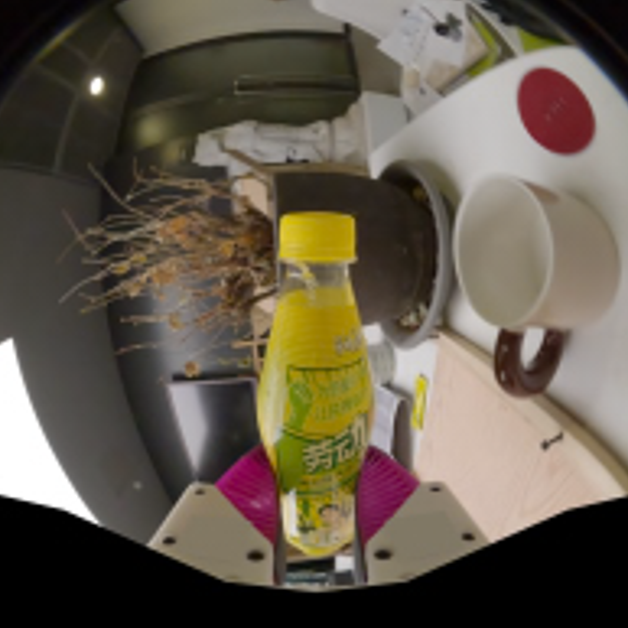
<question>Depth reading at the spot at [109, 359]? Tell me briefly.</question>
<answer>About 224.4 cm from the camera.</answer>
<question>Which one is closer up, the spot at [115, 522] or the spot at [489, 323]? Tell me briefly.</question>
<answer>Pretty sure it's the spot at [489, 323].</answer>
<question>How much distance lies between the spot at [382, 398] and the spot at [489, 323], point to point? Tell me briefly.</question>
<answer>Straight line: 43.1 cm.</answer>
<question>Between the spot at [115, 522] and the spot at [109, 359], what's the distance? Tell me briefly.</question>
<answer>approx 164.6 cm</answer>
